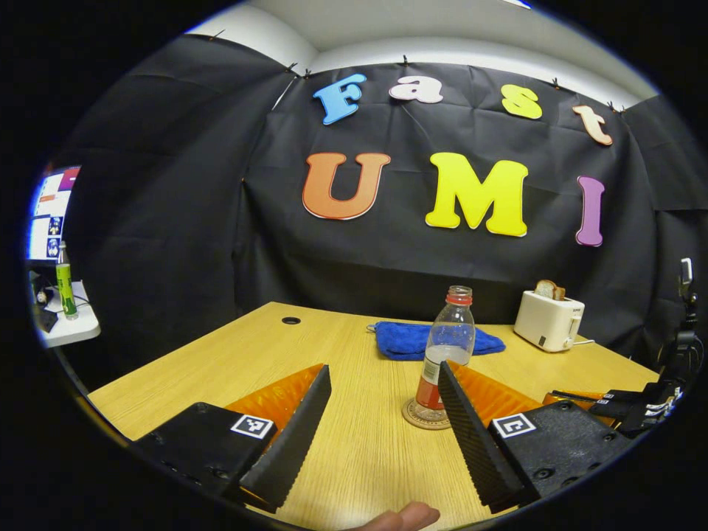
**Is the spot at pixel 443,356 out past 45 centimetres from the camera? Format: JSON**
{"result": false}

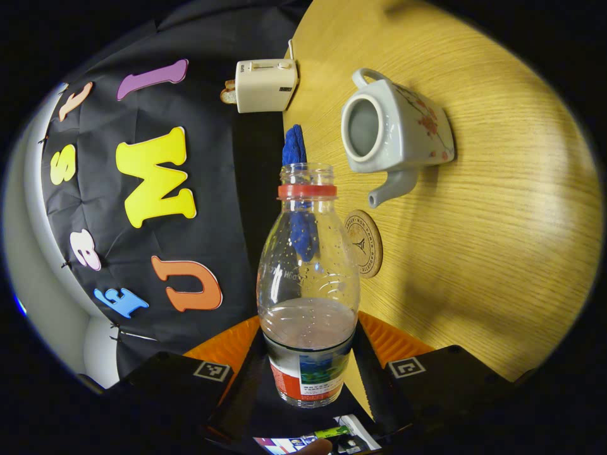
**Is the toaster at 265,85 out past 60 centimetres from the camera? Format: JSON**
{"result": false}

